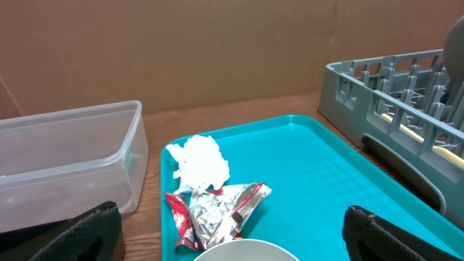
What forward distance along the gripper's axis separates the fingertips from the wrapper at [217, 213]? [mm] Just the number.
130
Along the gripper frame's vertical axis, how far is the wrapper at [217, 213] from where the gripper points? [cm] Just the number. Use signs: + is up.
-13.1
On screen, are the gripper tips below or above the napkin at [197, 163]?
below
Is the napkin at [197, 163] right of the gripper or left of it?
left
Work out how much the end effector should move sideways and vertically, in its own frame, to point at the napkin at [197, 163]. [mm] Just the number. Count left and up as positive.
[50, -113]
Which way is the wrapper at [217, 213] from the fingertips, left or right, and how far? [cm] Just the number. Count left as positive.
1.8
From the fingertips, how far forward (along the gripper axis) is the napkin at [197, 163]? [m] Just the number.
0.206
